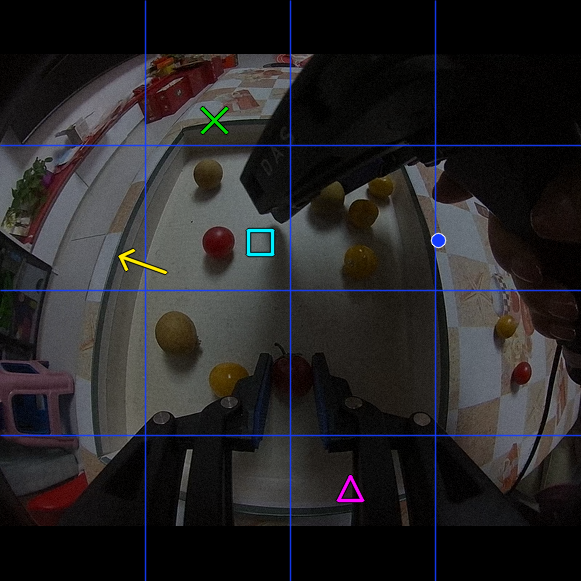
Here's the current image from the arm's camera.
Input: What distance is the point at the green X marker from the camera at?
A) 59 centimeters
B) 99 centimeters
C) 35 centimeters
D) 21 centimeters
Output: D)
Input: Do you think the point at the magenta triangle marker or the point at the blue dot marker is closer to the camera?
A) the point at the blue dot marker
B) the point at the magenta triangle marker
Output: B)
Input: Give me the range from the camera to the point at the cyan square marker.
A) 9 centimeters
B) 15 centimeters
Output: B)
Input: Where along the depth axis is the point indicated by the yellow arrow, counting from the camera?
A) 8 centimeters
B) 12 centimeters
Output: B)
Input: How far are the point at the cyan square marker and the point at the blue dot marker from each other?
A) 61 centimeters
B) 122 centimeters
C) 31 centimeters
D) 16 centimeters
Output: D)
